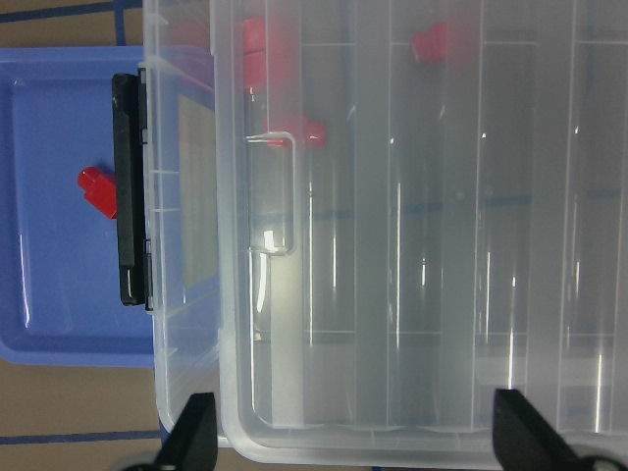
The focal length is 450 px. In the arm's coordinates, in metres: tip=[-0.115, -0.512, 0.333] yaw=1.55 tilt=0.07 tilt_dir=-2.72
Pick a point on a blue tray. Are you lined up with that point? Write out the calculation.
Blue tray: at (64, 316)
Where the gripper would land: (339, 275)
Error right in the image ≈ -0.303 m
Error up in the image ≈ -0.042 m
Image right, in the arm's axes = (cos(yaw), sin(yaw)) = (cos(1.55), sin(1.55)) = (0.021, 1.000)
Image up, in the arm's axes = (-sin(yaw), cos(yaw)) = (-1.000, 0.021)
Move = error right × image right + error up × image up = -0.303 × (0.021, 1.000) + (-0.042) × (-1.000, 0.021) = (0.036, -0.304) m
Goal = tip + move = (-0.115, -0.512) + (0.036, -0.304) = (-0.079, -0.816) m
Length of the move = √(0.036² + (-0.304)²) = 0.306 m
Lined up (within 0.02 m)? 0.306 ≥ 0.02, so no
